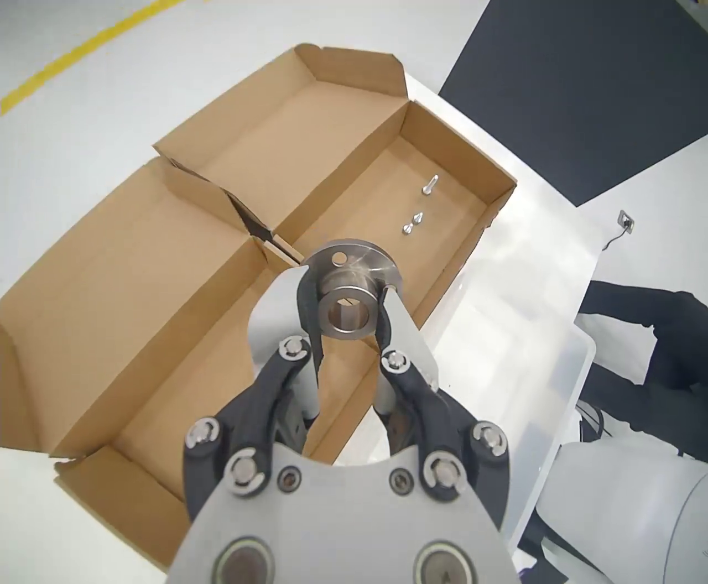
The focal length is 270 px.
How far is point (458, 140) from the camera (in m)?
0.404
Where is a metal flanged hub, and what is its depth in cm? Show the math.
Position in the image: (352, 270)
Endpoints: (345, 239), (368, 335)
Apparent span = sqrt((368 - 345)^2 + (335 - 239)^2) = 99 px
Actual span: about 4.9 cm
Depth = focal length * actual span / apparent span = 270 * 4.9 / 99 = 13.4 cm
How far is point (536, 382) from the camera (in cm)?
40.5
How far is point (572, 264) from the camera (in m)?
0.470
